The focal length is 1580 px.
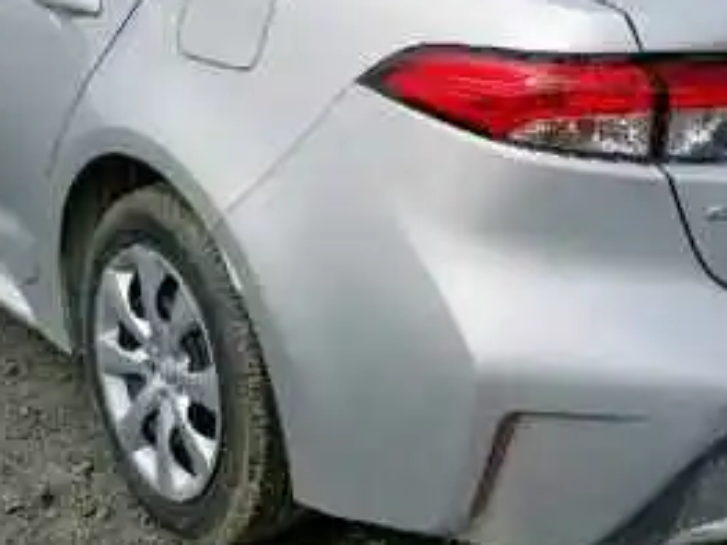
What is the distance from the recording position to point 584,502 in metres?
2.35

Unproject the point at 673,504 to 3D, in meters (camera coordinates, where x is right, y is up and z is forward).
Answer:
(0.46, -0.34, 2.35)

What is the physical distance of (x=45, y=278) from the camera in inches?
129

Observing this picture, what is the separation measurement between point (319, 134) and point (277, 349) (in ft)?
1.20

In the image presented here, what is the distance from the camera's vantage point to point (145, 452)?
3.06 metres

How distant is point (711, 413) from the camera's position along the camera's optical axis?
2242 millimetres

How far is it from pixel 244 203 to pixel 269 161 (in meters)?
0.09

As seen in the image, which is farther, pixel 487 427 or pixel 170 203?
pixel 170 203

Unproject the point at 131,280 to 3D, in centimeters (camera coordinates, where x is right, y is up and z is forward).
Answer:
(-43, -1, 297)

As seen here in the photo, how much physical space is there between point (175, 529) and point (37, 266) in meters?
0.67

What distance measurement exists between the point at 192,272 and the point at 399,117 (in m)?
0.57

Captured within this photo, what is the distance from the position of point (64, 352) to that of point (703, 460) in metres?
1.69

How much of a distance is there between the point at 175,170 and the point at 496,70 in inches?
27.3

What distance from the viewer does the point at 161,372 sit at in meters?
2.96

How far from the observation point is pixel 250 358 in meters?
2.65

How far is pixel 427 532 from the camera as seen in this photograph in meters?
2.48

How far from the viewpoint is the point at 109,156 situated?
291 cm

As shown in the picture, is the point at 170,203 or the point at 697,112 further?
the point at 170,203

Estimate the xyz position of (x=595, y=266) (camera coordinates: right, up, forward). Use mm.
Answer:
(333, 8, 2255)

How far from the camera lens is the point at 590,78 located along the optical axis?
2184 millimetres
